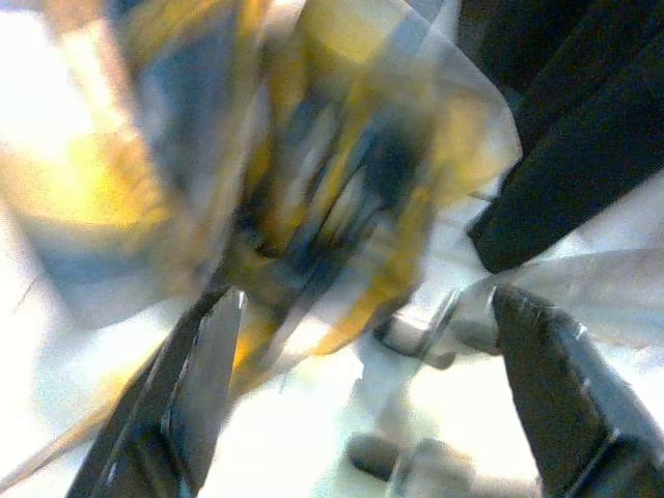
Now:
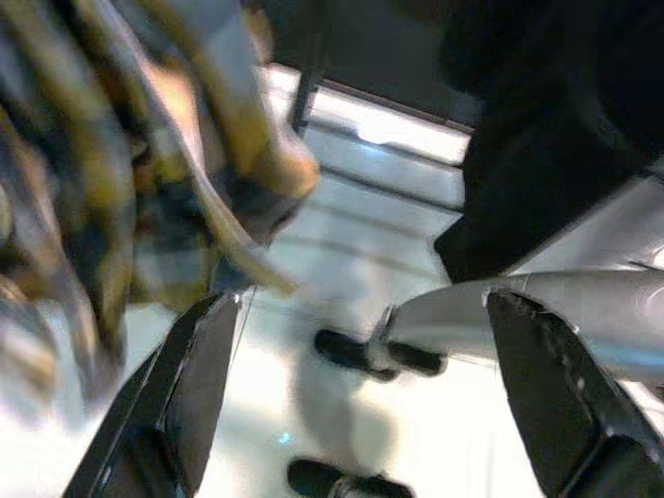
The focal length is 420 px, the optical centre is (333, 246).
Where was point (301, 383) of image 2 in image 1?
[362, 367]
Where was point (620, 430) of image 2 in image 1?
on the gripper
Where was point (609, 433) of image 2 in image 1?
on the gripper
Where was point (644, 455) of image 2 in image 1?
on the gripper
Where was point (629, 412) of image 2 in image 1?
on the gripper
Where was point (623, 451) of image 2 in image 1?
on the gripper
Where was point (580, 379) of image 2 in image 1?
on the gripper
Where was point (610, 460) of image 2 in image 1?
on the gripper
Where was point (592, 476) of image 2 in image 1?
on the gripper
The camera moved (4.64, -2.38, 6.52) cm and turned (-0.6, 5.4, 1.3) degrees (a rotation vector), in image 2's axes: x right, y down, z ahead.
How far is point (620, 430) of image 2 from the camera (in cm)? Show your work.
In image 1: it moves with the camera, so can't triangulate
Depth ≈ 6.6 cm
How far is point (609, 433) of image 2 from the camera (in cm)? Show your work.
In image 1: it moves with the camera, so can't triangulate
Depth ≈ 6.6 cm
